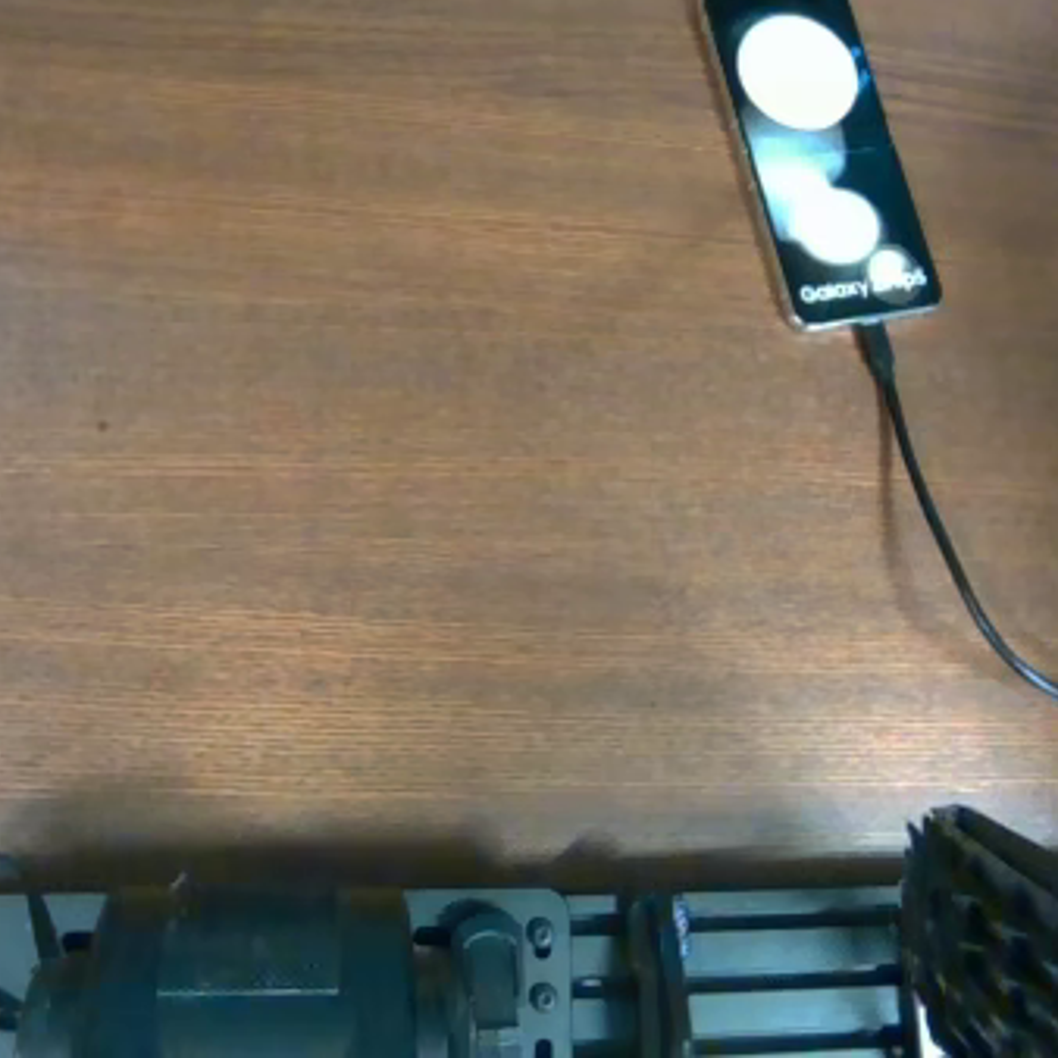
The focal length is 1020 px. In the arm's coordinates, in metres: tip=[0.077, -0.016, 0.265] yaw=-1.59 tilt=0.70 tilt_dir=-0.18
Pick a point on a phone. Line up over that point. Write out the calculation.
Phone: pixel (849, 264)
Where the gripper would land: (342, 766)
Gap right in the image: about 0.208 m
Gap up in the image: about 0.209 m
Image right, in the arm's axes = (cos(yaw), sin(yaw)) = (cos(-1.59), sin(-1.59)) = (-0.019, -1.000)
Image up, in the arm's axes = (-sin(yaw), cos(yaw)) = (1.000, -0.019)
Move = gap right * image right + gap up * image up = 0.208 * (-0.019, -1.000) + 0.209 * (1.000, -0.019) = (0.205, -0.212) m
Target = tip + move = (0.077, -0.016) + (0.205, -0.212) = (0.282, -0.228) m
Length of the move = sqrt(0.205^2 + (-0.212)^2) = 0.295 m
Lined up to begin with (within 0.02 m)? 0.295 >= 0.02, so no
